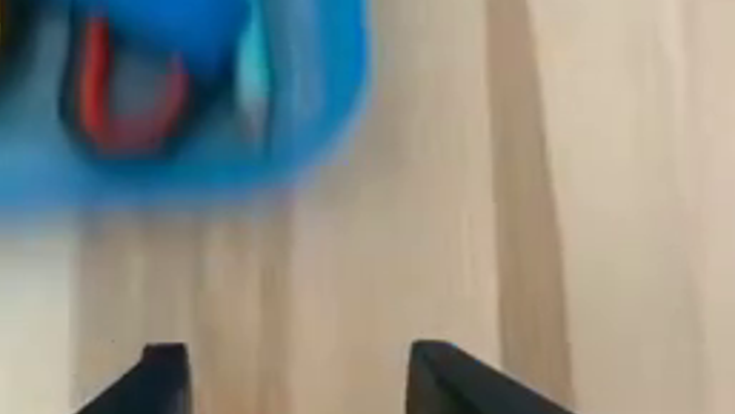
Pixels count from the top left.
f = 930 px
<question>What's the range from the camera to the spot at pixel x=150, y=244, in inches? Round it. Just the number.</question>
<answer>8</answer>
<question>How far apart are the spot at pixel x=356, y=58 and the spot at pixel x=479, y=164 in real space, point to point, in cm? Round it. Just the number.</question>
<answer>4</answer>
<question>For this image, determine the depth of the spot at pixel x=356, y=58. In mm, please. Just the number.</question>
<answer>203</answer>
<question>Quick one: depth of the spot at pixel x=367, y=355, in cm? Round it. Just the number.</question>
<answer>21</answer>
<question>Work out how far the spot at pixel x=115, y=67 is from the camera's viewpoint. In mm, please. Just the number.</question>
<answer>197</answer>
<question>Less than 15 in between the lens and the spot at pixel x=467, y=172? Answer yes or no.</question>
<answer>Yes.</answer>
